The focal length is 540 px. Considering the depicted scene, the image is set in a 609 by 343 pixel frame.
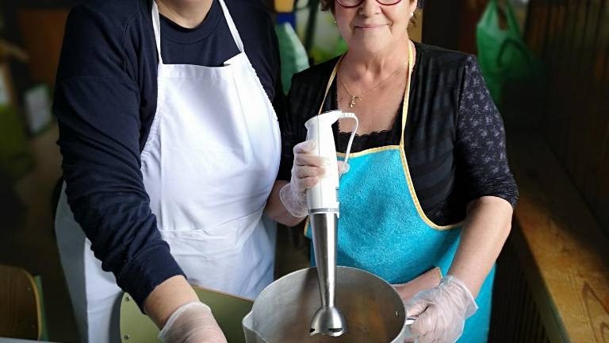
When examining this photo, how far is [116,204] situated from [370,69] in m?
0.60

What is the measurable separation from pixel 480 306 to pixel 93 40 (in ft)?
3.37

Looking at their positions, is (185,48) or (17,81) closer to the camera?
(185,48)

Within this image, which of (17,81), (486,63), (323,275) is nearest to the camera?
(323,275)

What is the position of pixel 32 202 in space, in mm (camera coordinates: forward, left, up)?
(2512, 1257, -141)

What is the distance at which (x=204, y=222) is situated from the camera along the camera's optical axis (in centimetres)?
120

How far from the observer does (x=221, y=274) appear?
1274 millimetres

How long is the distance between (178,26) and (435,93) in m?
0.54

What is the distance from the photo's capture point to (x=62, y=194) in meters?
1.35

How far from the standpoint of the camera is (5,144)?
2.40 metres

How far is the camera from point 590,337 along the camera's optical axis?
110 cm

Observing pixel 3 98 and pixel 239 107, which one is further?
pixel 3 98

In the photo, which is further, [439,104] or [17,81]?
[17,81]

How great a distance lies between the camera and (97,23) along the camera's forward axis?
100 centimetres

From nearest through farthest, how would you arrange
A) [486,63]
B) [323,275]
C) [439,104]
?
[323,275] < [439,104] < [486,63]

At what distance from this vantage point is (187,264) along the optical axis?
4.08 feet

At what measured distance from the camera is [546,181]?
5.57ft

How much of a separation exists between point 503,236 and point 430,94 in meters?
0.33

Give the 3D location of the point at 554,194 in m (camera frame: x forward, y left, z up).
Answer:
(1.63, -0.75, -0.07)

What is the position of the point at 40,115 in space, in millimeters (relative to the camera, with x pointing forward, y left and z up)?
(2398, 1165, 246)

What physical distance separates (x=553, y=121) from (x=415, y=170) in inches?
37.3

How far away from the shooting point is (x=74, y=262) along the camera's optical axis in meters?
1.30

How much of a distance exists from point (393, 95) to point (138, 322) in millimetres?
737
